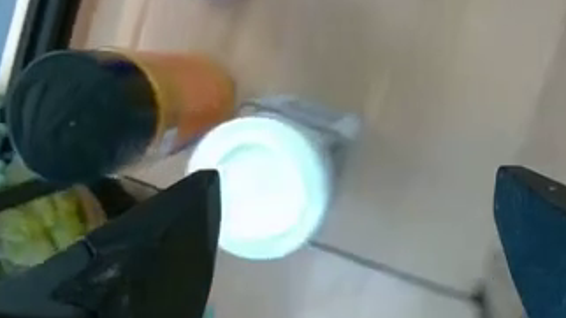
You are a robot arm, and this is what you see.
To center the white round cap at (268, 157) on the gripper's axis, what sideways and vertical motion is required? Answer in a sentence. Go 2.0 cm left and 2.2 cm down.
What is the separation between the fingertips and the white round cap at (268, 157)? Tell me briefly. 6.6 cm, roughly.
